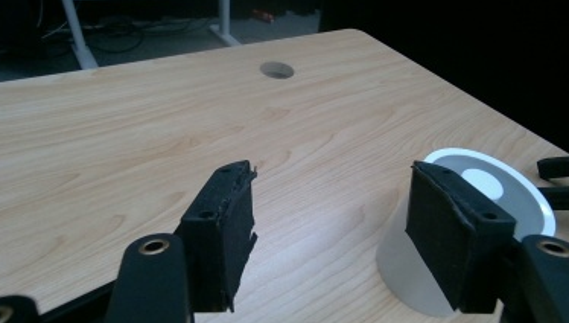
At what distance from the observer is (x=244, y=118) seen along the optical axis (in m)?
0.386

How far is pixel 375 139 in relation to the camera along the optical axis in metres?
0.390

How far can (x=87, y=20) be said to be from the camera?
1.874 meters

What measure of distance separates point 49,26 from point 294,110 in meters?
1.836

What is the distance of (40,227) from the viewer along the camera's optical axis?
0.252 metres

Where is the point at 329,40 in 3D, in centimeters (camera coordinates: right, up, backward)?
(8.0, 21.4, -58.5)

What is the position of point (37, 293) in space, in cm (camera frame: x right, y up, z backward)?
(-16.0, -8.6, -21.8)

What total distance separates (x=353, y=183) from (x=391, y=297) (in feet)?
0.388

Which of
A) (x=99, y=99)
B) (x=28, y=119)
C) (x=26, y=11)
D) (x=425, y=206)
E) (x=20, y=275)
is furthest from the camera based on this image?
(x=26, y=11)

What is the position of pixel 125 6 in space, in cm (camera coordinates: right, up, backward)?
(-91.8, 89.4, -195.7)

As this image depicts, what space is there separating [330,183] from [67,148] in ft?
0.820

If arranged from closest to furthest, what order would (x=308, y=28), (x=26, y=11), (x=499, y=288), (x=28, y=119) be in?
1. (x=499, y=288)
2. (x=28, y=119)
3. (x=26, y=11)
4. (x=308, y=28)

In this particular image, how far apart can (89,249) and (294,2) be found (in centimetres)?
252.7

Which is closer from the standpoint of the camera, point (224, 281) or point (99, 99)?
point (224, 281)

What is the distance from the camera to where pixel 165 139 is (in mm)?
341

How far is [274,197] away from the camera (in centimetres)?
30.4

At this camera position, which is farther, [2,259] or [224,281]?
[2,259]

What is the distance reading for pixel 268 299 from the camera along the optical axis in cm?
23.5

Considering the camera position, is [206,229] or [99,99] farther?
[99,99]

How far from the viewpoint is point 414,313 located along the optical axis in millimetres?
240

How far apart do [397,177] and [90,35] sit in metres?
1.952

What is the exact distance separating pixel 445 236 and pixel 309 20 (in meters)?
2.557

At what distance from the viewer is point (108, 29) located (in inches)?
73.04
